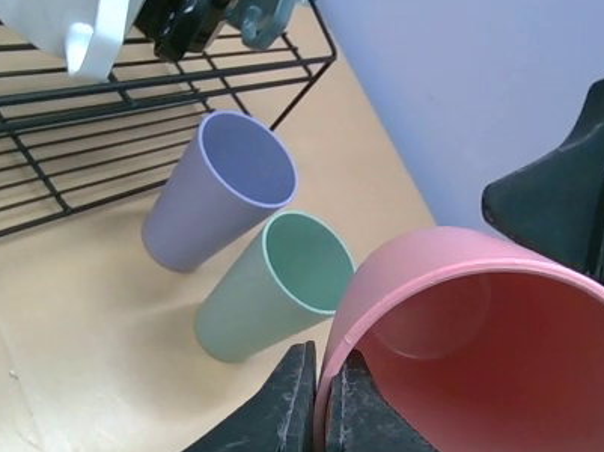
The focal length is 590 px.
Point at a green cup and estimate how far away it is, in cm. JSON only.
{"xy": [273, 288], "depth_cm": 40.6}
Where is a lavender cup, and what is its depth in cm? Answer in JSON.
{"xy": [217, 189], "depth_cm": 41.4}
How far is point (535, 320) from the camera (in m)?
0.17
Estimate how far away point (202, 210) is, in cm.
43.5
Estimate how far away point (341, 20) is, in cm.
90.6
